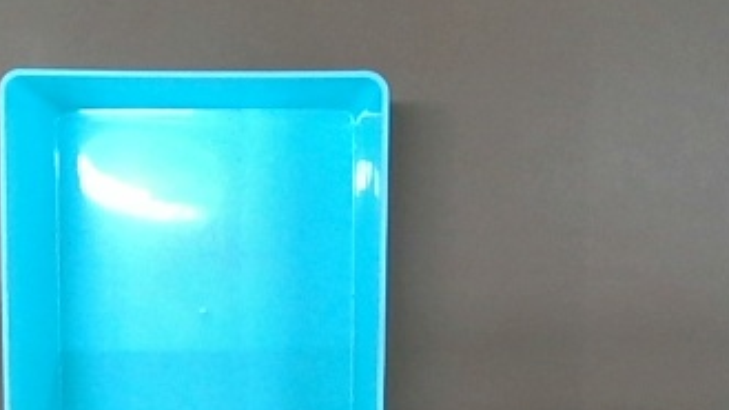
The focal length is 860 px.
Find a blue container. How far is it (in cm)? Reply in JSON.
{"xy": [196, 216], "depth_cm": 63.5}
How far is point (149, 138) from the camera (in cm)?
63.0
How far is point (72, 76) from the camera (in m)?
0.536
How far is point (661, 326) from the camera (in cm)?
65.0
